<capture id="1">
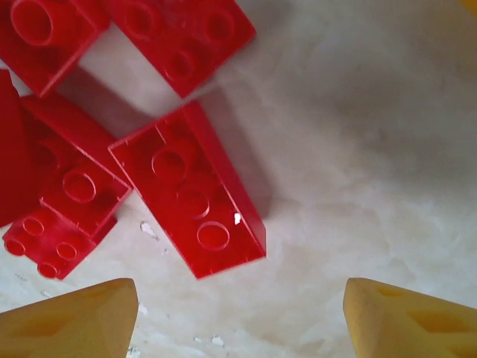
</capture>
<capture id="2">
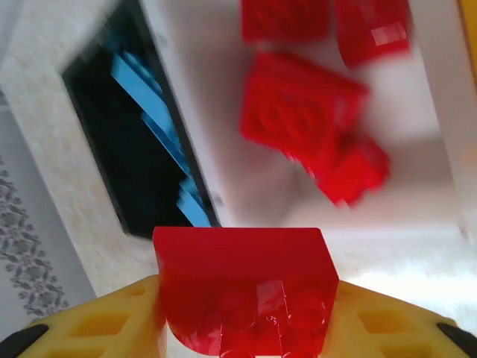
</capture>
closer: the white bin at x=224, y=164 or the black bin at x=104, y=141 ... the white bin
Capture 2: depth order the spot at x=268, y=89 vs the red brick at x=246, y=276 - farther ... the spot at x=268, y=89
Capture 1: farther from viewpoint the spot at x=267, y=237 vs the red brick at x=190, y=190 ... the spot at x=267, y=237
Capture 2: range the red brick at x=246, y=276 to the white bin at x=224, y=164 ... 10 cm
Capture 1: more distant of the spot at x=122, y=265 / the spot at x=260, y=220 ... the spot at x=122, y=265
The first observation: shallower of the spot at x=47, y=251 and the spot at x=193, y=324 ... the spot at x=47, y=251
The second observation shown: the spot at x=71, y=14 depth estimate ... 33 cm
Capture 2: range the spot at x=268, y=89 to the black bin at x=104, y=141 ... 15 cm
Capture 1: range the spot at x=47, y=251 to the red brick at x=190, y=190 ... 7 cm
